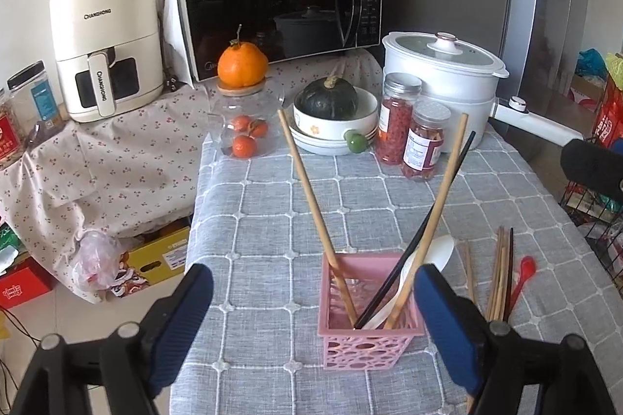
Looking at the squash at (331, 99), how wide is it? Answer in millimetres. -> approximately 101 millimetres
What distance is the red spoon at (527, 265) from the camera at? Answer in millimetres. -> approximately 322 millimetres
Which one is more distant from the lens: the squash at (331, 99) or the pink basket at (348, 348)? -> the squash
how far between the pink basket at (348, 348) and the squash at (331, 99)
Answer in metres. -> approximately 0.382 metres
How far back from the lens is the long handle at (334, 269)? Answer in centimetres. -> approximately 24.1 centimetres
